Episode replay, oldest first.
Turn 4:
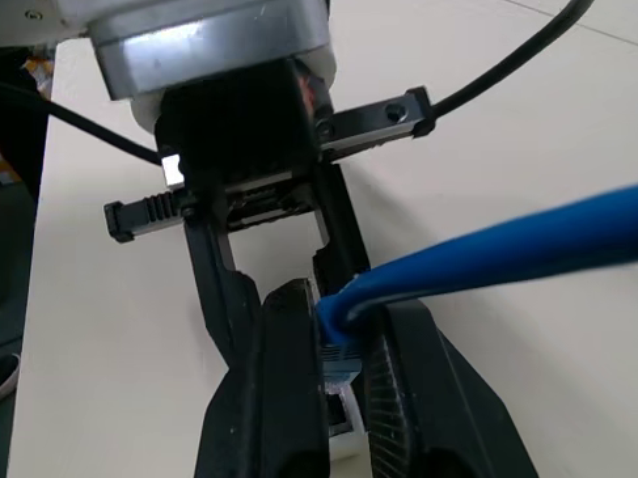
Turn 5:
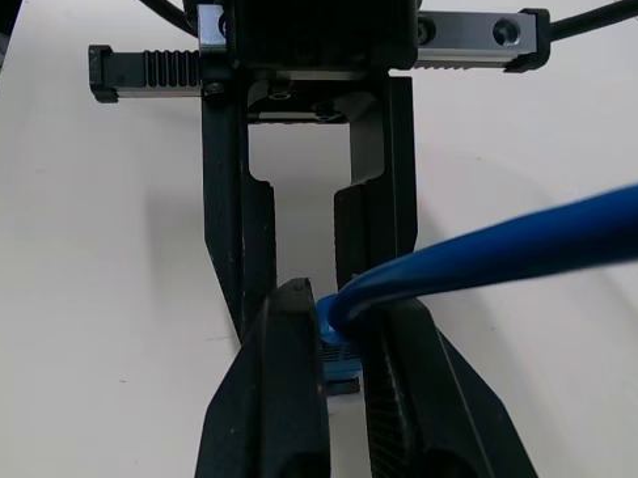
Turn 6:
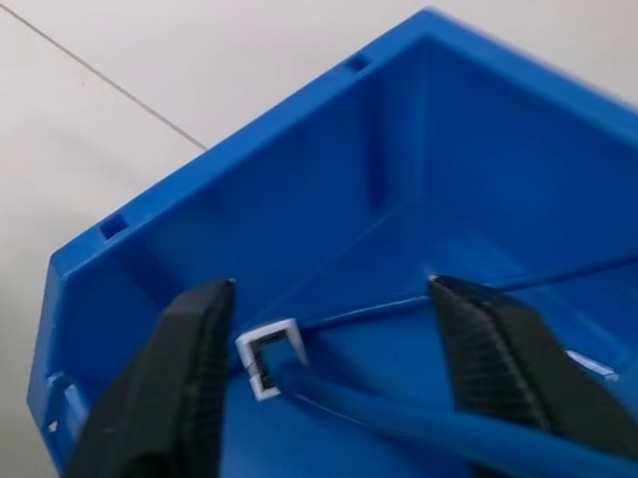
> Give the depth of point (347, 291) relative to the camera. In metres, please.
0.202
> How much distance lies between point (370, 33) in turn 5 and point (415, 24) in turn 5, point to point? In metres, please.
0.010
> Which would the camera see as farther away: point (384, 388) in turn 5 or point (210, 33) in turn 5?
point (210, 33) in turn 5
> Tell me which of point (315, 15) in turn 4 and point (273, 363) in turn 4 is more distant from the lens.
point (315, 15) in turn 4
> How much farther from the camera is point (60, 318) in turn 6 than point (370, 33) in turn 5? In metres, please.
0.035
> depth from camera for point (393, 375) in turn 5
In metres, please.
0.069
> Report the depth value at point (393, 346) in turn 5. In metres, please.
0.072
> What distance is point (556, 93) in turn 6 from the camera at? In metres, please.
0.142
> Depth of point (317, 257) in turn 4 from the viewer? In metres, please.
0.156
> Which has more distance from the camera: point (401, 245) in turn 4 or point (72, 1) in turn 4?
point (401, 245) in turn 4
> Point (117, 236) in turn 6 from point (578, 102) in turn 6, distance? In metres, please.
0.128
